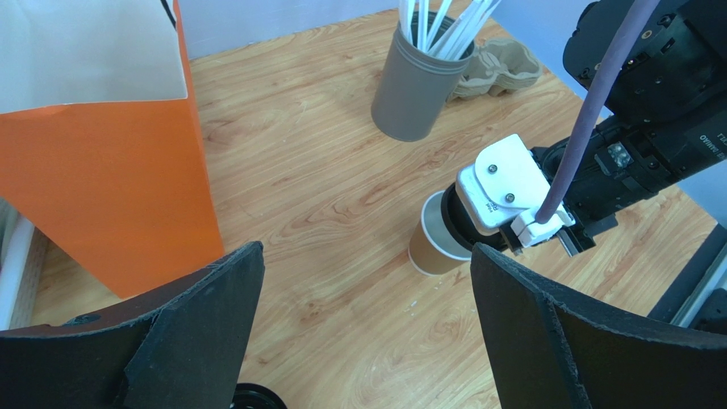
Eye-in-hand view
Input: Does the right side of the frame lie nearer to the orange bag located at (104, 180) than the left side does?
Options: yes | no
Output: no
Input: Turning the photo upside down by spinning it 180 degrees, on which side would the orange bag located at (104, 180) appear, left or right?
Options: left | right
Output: right
